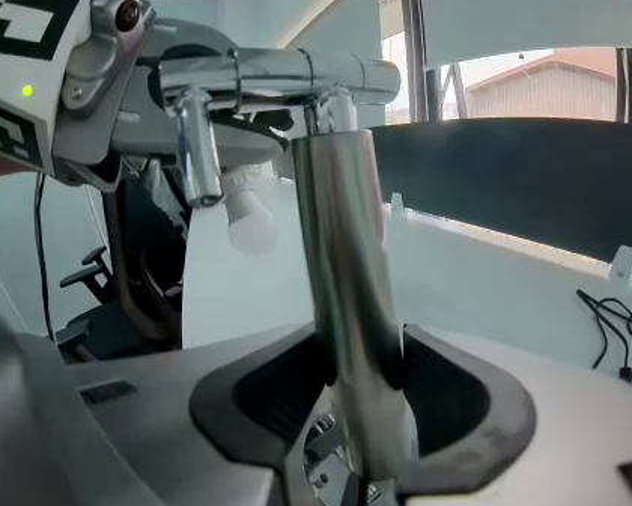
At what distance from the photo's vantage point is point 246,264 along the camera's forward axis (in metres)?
0.510

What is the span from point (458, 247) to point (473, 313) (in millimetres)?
196

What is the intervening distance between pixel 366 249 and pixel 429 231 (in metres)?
0.497

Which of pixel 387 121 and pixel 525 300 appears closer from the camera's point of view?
pixel 525 300

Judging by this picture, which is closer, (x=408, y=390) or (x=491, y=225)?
(x=408, y=390)

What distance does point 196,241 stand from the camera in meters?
0.688

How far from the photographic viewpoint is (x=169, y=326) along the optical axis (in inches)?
37.08

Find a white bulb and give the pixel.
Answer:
(250, 219)

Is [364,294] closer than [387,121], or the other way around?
[364,294]

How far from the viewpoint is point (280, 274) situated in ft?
1.463

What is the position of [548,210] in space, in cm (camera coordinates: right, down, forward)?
(40.2, -6.2, 26.3)

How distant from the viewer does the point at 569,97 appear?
13.33 inches

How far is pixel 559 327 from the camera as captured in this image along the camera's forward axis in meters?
0.180

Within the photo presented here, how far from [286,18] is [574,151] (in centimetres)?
154.4

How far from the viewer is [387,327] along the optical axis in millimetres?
81

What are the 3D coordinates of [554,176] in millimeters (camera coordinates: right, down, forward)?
(393, -116, 234)

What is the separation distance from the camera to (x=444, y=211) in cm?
47.9

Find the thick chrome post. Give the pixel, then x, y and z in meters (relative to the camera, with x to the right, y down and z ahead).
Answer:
[349,273], at (0.011, 0.007, 0.073)

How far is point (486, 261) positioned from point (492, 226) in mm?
97
